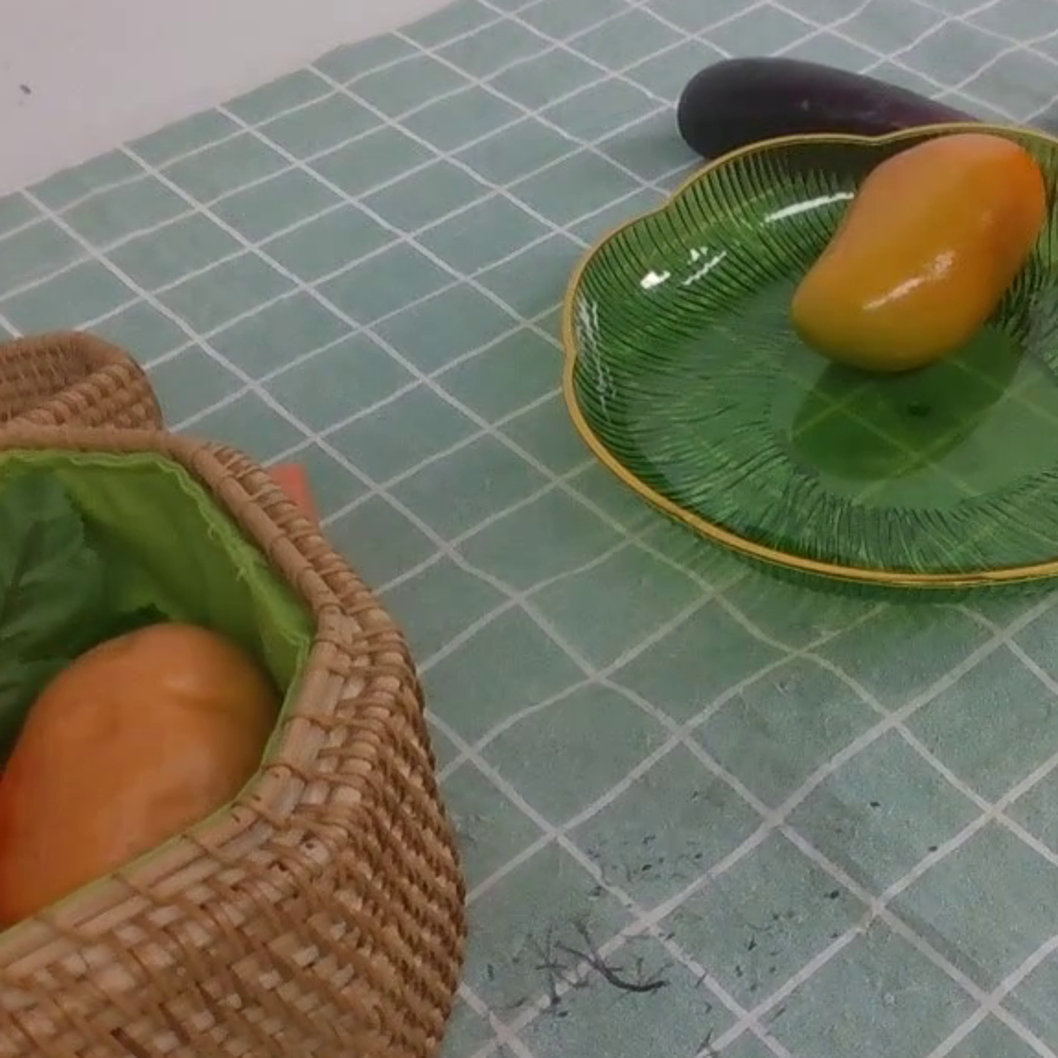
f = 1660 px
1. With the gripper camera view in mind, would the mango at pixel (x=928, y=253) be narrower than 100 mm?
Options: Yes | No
Yes
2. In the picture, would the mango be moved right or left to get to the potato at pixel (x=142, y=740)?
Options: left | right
left
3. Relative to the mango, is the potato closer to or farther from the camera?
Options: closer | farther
closer
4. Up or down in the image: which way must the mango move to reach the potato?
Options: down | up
down
